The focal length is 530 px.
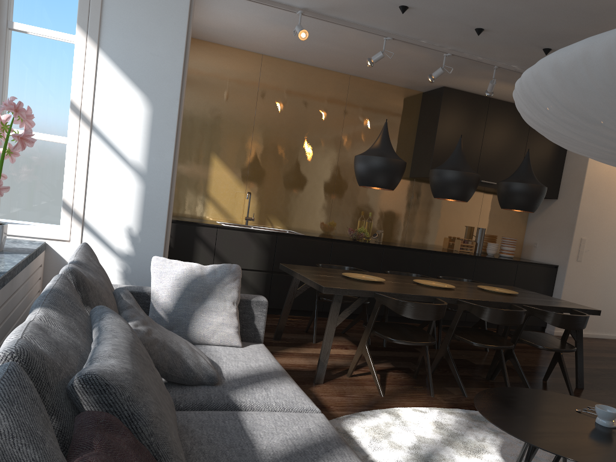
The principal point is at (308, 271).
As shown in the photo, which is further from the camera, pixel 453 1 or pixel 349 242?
pixel 349 242

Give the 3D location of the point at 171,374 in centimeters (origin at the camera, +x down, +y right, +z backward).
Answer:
(39, -52, -203)

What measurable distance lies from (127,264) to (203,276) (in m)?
0.61

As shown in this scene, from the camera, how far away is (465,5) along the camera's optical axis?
387 centimetres

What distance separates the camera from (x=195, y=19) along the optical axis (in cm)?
503

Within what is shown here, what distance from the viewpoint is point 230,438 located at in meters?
1.69

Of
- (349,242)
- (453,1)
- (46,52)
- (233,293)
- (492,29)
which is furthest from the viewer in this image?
(46,52)

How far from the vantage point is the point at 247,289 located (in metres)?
5.56

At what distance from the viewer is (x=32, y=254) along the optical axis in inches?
98.6

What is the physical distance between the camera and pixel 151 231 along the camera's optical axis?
3095 mm

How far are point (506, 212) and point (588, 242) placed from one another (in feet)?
3.55

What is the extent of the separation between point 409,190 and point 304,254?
190cm

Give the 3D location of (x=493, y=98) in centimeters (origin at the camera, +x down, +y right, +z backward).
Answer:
(-207, 224, -641)

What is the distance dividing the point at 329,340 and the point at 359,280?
706mm

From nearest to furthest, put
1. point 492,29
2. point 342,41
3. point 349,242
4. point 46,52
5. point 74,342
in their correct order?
1. point 74,342
2. point 492,29
3. point 342,41
4. point 349,242
5. point 46,52

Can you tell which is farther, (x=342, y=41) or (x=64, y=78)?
(x=64, y=78)

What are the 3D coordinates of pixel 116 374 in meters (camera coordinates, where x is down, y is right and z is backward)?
(0.21, -0.40, -1.11)

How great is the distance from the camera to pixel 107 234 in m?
3.02

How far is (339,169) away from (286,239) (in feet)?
4.42

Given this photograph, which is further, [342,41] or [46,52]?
[46,52]

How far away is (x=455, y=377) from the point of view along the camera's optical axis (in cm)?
393

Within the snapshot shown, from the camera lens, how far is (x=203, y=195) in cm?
595

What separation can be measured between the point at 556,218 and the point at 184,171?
15.6ft
